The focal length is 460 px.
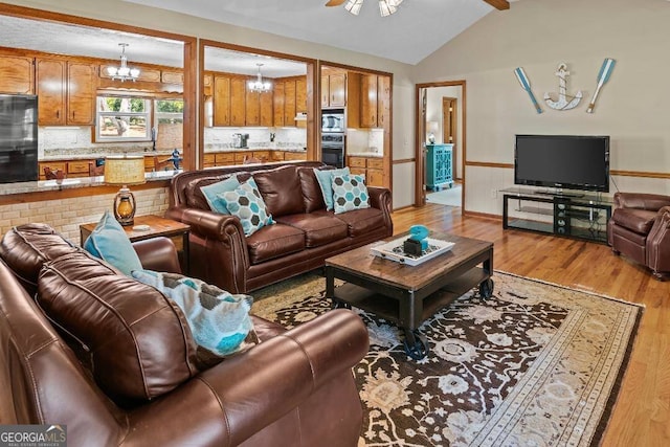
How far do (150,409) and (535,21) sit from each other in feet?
22.3

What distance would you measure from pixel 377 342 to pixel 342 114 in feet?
18.5

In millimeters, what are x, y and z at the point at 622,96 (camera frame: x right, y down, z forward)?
(3549, -1565, 5648)

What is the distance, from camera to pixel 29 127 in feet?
17.9

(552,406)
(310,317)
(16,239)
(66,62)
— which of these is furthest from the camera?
(66,62)

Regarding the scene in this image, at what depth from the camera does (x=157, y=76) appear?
798cm

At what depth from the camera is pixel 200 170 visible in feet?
14.6

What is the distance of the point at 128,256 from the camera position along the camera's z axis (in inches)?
74.3

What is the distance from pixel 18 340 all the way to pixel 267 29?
4.71 m

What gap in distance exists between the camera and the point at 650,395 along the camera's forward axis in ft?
7.73

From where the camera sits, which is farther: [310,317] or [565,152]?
[565,152]

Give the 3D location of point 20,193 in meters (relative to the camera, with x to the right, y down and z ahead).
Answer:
(-2.41, -0.23, 3.51)

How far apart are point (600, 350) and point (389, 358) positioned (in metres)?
1.32

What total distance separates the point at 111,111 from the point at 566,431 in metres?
7.71

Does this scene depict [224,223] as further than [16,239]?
Yes

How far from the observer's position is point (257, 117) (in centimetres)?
952

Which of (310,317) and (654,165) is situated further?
(654,165)

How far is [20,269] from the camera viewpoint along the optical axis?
164 centimetres

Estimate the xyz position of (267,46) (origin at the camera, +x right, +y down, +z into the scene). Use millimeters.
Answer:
(-762, -1996, 5160)

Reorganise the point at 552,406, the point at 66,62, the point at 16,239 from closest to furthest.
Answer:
1. the point at 16,239
2. the point at 552,406
3. the point at 66,62

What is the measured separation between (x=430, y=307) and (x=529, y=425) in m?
1.00

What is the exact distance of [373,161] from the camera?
7711mm

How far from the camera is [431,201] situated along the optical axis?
28.5 feet
